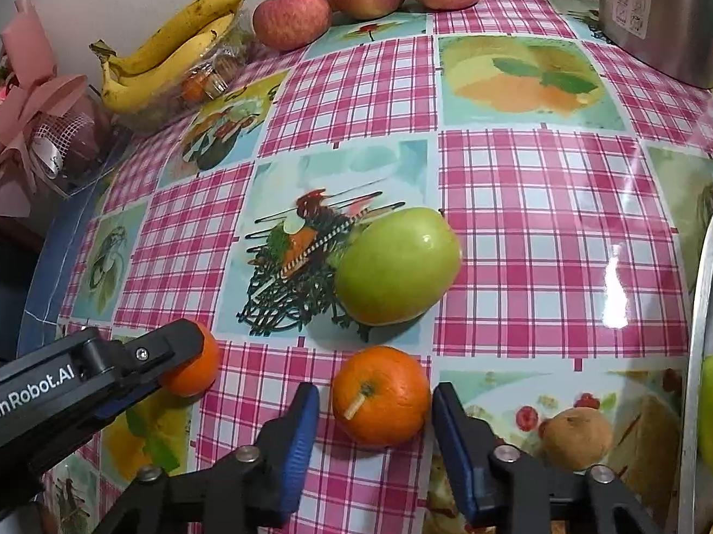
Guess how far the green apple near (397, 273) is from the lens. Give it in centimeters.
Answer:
Around 11.3 cm.
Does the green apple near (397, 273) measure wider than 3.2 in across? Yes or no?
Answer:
No.
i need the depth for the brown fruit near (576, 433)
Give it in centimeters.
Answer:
The brown fruit near (576, 433) sits about 9.2 cm away.
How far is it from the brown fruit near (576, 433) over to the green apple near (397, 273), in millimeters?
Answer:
It comes to 85 mm.
